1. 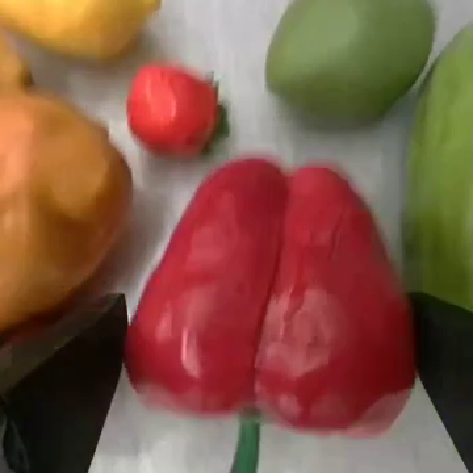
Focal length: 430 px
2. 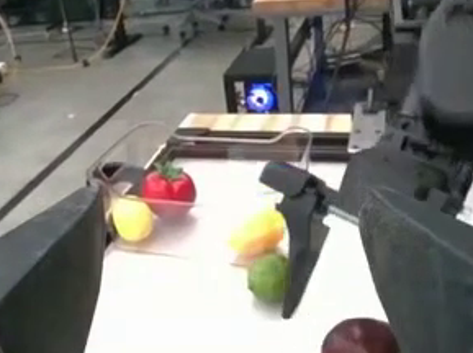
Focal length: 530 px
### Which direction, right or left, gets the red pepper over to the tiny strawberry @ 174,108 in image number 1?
left

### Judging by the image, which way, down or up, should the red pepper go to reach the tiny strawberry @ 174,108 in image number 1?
up

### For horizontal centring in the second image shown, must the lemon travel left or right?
right

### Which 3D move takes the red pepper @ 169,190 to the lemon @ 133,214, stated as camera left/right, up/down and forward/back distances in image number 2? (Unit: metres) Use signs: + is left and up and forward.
[0.043, -0.026, -0.035]

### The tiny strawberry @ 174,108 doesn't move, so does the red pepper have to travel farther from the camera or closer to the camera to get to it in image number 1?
farther

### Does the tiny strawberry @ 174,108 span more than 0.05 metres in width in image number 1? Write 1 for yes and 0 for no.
0

